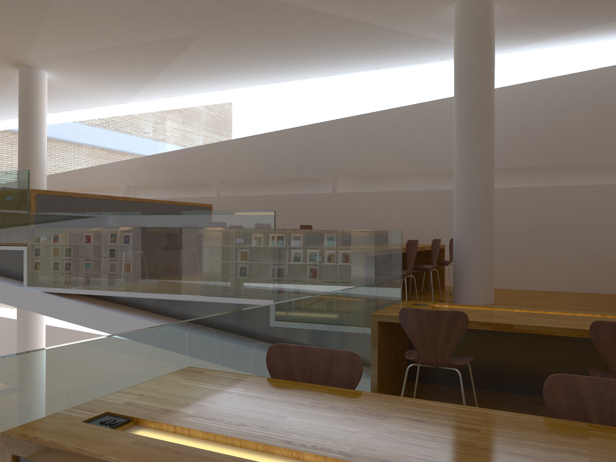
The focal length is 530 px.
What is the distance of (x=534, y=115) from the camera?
711 centimetres

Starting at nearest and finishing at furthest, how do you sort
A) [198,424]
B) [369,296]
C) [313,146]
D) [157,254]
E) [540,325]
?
[198,424] → [540,325] → [369,296] → [157,254] → [313,146]

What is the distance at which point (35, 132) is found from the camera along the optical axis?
28.8 feet

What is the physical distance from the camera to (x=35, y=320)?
8772mm

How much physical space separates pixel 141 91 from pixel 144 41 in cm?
221

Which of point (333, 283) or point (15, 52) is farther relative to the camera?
point (15, 52)

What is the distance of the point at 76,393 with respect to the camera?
5.44 feet

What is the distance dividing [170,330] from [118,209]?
16.7 ft

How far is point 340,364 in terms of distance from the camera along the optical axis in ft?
6.29

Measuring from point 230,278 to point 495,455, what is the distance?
3.64 metres

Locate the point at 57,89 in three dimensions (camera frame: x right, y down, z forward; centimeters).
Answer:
(-458, -259, 975)

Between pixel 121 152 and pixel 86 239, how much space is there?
18.5ft

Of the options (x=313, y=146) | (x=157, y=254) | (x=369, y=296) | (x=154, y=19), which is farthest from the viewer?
(x=313, y=146)

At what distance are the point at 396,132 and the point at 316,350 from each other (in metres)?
6.39

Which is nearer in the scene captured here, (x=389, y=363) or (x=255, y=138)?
(x=389, y=363)

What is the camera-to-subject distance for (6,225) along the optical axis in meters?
5.67

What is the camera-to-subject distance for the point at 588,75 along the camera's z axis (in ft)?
22.4

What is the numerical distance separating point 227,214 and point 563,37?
4.97 metres

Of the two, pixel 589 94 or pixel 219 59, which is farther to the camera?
pixel 219 59

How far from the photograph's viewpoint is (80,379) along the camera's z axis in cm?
167

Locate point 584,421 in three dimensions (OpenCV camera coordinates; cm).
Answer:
(81, 56, 157)

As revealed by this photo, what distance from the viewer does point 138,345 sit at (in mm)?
1873

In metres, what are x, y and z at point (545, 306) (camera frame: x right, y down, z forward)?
(2.45, 0.78, 5.51)
